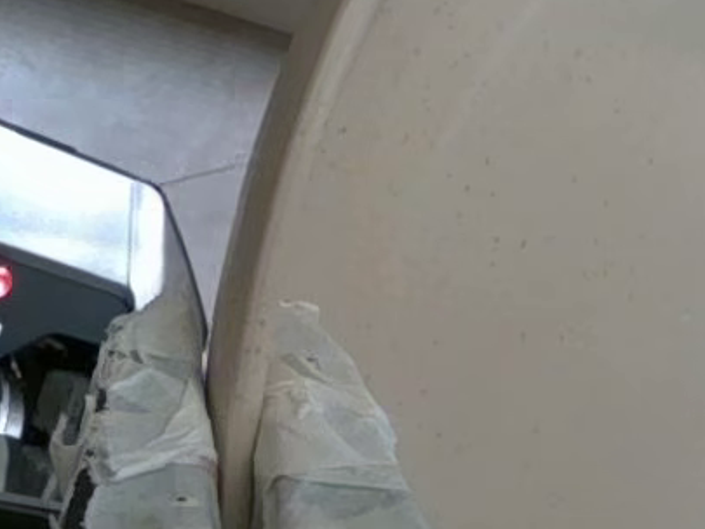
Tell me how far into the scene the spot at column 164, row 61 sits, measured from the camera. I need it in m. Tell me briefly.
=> From the lens, the spot at column 164, row 61 is about 1.21 m away.
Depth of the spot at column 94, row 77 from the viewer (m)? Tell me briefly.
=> The spot at column 94, row 77 appears at a camera distance of 1.16 m.
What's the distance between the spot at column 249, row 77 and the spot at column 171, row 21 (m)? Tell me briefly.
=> The spot at column 249, row 77 and the spot at column 171, row 21 are 0.11 m apart.
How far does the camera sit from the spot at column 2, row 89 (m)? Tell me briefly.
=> The spot at column 2, row 89 lies at roughly 1.11 m from the camera.
